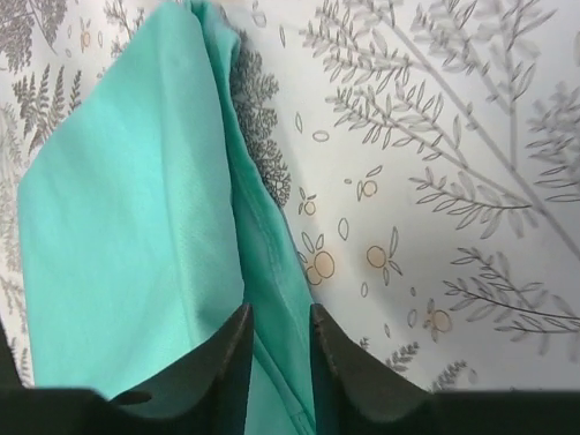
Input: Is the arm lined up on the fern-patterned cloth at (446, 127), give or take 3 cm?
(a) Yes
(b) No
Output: b
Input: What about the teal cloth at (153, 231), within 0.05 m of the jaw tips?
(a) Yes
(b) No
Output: b
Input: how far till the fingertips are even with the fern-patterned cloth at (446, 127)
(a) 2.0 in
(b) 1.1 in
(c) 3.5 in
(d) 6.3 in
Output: a
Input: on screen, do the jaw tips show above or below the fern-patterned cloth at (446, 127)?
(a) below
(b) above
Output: a
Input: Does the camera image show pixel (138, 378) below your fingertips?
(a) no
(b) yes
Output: b
